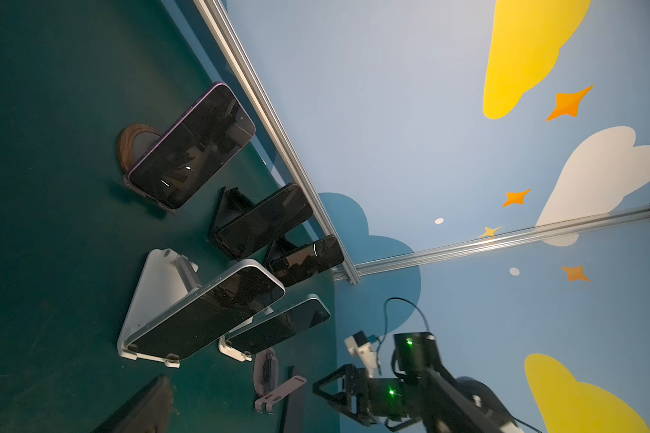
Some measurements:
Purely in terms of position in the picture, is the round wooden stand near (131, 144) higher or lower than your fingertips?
In the picture, the round wooden stand near (131, 144) appears higher than the fingertips.
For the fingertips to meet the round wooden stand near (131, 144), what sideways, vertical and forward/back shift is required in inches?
7.4 in to the left, 1.8 in up and 9.0 in forward, gripper frame.
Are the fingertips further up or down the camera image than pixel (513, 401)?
In the camera image, the fingertips appear further up.
